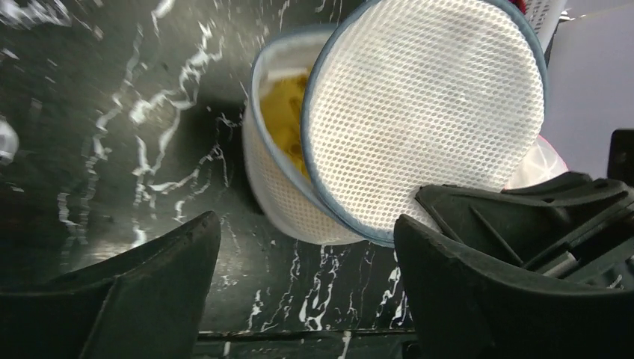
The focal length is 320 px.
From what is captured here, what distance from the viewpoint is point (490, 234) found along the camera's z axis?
22.0 cm

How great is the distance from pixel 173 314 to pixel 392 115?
6.32 inches

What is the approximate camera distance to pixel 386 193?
8.66 inches

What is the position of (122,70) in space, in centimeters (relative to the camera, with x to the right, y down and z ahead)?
(-15.1, -9.0, 25.6)

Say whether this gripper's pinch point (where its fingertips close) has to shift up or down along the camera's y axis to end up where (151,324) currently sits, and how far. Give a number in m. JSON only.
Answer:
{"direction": "down", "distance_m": 0.020}

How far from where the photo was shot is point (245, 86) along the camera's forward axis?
12.49 inches

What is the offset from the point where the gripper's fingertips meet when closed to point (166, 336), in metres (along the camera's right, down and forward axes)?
(-0.040, 0.027, -0.056)

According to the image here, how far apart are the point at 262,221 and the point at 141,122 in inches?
5.76

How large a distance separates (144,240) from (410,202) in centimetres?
22.0

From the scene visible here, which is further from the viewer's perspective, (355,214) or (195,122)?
(195,122)

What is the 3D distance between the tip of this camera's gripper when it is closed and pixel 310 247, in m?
0.236

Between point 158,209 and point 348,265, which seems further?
point 348,265

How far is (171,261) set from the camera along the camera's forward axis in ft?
0.317

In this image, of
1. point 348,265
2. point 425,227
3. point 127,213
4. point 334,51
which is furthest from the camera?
point 348,265

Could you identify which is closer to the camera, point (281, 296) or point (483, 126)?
point (483, 126)

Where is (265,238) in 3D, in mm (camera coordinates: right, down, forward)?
(-48, 59, 343)

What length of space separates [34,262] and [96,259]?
3.9 cm

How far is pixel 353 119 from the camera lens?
19.7 centimetres

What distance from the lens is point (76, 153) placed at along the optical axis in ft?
0.798

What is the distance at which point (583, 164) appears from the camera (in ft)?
2.221

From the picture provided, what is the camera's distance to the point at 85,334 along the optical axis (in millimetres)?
61

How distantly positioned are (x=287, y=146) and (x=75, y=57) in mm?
173

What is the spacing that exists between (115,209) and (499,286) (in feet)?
0.909

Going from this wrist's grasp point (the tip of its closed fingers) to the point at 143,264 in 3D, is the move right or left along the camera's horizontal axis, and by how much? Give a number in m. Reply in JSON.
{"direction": "left", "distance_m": 0.042}

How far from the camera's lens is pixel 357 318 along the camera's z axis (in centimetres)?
43.3

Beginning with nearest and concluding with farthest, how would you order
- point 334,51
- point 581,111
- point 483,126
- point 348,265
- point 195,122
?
point 334,51, point 483,126, point 195,122, point 348,265, point 581,111

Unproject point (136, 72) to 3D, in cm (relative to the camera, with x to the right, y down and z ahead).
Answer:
(-14.3, -9.0, 26.2)
